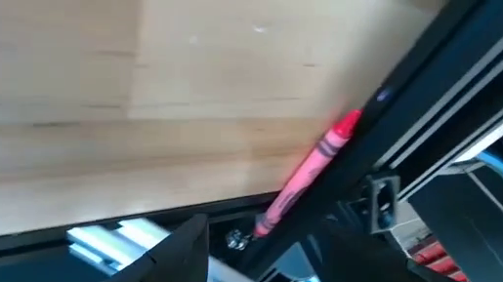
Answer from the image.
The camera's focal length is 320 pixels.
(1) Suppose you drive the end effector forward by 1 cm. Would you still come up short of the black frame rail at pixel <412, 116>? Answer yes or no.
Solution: Yes.
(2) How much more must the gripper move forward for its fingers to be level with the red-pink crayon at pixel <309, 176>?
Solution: Around 4.5 cm.
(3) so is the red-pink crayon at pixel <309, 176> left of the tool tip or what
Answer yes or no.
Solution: No.
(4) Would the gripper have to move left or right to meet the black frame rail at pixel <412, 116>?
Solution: Right.
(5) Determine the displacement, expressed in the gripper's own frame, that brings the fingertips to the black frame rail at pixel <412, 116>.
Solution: Right 5.3 cm; up 3.5 cm; forward 2.3 cm.
